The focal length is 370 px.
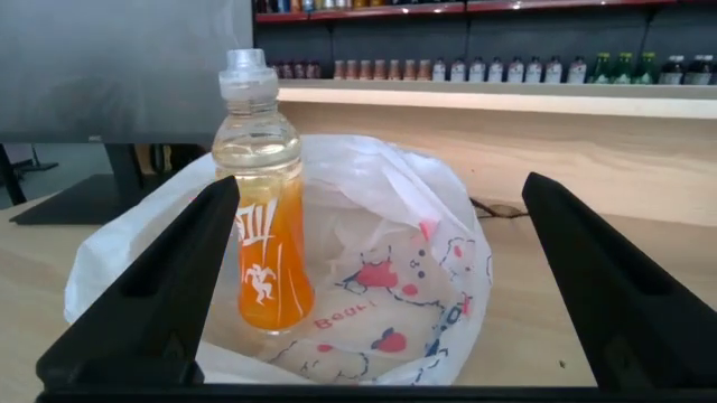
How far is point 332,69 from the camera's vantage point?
1.984 meters

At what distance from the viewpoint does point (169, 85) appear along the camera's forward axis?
534mm

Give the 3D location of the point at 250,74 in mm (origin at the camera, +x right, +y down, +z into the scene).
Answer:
(-71, -87, 247)

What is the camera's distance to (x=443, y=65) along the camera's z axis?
66.93 inches

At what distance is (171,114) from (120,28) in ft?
0.459

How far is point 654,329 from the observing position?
67mm

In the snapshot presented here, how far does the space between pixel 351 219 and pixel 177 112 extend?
1.067 feet

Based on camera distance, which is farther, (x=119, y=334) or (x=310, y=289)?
(x=310, y=289)

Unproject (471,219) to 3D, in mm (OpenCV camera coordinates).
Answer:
(104, 16, 328)

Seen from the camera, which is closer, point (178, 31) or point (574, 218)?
point (574, 218)

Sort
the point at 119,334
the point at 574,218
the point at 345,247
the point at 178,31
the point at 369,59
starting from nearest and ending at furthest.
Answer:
the point at 119,334 < the point at 574,218 < the point at 345,247 < the point at 178,31 < the point at 369,59

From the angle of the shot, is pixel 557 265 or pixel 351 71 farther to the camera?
pixel 351 71

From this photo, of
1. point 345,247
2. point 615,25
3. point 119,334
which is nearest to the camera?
point 119,334

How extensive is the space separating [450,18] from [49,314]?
1858 mm

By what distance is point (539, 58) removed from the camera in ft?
5.519

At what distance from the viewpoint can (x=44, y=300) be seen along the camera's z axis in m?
0.388

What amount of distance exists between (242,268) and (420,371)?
0.519 feet

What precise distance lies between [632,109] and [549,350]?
0.265m

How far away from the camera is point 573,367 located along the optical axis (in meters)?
0.289

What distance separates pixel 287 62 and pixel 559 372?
72.75 inches

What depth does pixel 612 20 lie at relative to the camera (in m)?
1.539

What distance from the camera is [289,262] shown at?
30.0 centimetres

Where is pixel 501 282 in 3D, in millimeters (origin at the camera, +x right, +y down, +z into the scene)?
(157, 87, 391)
